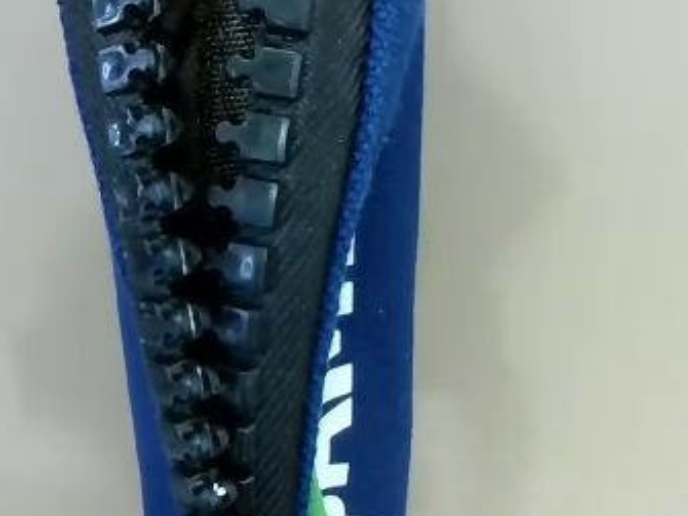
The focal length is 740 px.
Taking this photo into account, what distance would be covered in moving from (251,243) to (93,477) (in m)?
0.157

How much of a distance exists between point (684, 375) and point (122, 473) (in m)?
0.174

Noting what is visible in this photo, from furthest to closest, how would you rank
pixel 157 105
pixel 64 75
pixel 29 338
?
pixel 29 338
pixel 64 75
pixel 157 105

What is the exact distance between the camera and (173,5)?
84 millimetres

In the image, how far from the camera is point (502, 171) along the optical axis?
0.191 m

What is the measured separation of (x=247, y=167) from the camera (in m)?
0.084

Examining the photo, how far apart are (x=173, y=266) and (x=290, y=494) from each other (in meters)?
0.034

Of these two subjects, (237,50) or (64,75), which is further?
(64,75)

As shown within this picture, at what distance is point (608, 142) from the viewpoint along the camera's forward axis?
190mm

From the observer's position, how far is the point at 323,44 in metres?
0.083

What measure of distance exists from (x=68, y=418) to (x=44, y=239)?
2.15 inches

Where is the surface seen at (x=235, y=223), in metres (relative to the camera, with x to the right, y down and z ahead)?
(-0.012, -0.004, 0.084)

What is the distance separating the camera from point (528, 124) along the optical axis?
188mm

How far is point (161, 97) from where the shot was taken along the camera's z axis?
83 mm

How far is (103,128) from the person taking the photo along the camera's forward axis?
0.085 m

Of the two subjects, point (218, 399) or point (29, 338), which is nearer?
point (218, 399)

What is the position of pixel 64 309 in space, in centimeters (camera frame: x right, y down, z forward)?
(-7.6, 1.4, 19.5)

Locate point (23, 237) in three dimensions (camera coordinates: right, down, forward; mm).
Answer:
(-86, -6, 188)

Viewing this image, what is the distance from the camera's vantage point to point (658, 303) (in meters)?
0.205

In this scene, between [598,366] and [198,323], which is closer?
[198,323]

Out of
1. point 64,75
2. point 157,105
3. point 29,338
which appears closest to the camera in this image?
point 157,105

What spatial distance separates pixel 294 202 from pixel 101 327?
0.425 feet

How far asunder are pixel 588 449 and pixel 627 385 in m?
0.023
